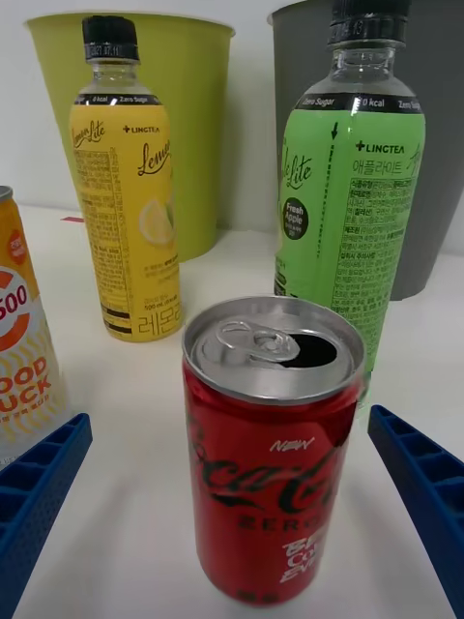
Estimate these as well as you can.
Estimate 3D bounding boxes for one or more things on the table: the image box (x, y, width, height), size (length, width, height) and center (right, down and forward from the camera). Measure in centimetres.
red soda can: [183, 296, 181, 309]; [4.9, 4.7, 10.5]; [1.1, 5.5, 13.3] cm

